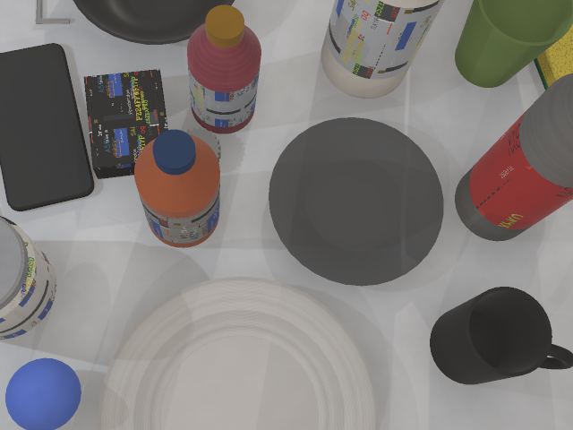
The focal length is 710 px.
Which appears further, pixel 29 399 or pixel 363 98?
pixel 363 98

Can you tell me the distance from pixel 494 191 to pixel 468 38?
0.16 meters

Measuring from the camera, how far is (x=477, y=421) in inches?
24.09

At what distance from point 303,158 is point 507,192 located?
0.613ft

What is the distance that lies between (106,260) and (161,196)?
0.427 feet

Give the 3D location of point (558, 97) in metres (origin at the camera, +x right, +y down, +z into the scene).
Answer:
(0.187, -0.081, 0.485)

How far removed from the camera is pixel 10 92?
0.65 meters

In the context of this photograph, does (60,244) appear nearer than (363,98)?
Yes

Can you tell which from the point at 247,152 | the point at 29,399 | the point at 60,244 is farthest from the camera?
the point at 247,152

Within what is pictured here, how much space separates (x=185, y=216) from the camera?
21.41 inches

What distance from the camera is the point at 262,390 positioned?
1.963 feet

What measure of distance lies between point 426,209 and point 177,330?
0.25 metres

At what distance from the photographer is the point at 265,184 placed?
25.90 inches

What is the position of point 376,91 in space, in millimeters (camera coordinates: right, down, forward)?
(87, -119, 682)

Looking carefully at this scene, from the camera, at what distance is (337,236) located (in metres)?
0.65

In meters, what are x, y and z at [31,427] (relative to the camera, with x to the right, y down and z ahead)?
(-0.194, 0.162, 0.538)

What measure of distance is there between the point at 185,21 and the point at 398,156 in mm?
248

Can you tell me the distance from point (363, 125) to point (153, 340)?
275 millimetres

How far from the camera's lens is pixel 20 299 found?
52.5cm

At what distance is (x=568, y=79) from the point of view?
1.609ft

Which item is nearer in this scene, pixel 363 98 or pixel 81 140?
pixel 81 140

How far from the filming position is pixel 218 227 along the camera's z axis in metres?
0.64

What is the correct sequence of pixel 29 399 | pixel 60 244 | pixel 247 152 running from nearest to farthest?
pixel 29 399
pixel 60 244
pixel 247 152
